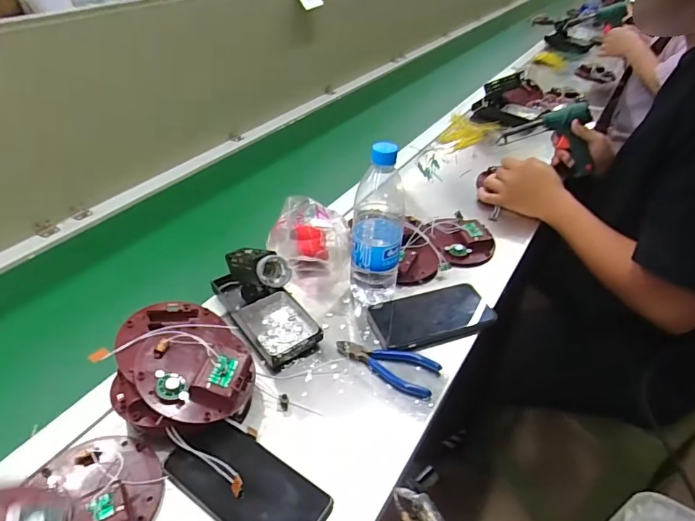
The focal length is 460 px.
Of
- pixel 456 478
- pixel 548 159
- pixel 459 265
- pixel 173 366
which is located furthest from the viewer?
pixel 456 478

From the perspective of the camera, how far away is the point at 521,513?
112.5 cm

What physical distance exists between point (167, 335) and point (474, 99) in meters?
1.00

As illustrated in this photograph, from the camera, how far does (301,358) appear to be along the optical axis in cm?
57.1

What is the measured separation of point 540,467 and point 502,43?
4.710ft

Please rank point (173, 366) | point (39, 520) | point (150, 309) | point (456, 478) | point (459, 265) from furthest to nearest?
point (456, 478) → point (459, 265) → point (150, 309) → point (173, 366) → point (39, 520)

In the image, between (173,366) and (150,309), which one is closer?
(173,366)

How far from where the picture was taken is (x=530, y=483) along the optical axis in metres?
1.10

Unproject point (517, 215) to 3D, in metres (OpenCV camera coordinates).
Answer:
(0.303, -0.081, 0.821)

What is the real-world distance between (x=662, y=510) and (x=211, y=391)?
1.936 ft

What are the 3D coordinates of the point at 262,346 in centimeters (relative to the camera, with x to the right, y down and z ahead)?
(-10.4, 10.4, 56.1)

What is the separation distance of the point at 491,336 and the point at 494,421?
233 mm

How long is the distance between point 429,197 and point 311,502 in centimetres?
61.2

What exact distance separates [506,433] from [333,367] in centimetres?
77.2

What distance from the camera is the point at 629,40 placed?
133.2 cm

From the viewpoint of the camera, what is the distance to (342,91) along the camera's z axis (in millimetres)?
1316

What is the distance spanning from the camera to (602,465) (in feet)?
2.96

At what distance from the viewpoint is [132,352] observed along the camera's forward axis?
48.2cm

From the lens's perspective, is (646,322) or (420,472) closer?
(646,322)

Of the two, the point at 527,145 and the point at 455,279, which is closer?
the point at 455,279

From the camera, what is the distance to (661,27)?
1.26m

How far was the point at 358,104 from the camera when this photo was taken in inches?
51.58

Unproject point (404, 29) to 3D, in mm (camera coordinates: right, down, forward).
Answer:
(215, -874, 1744)
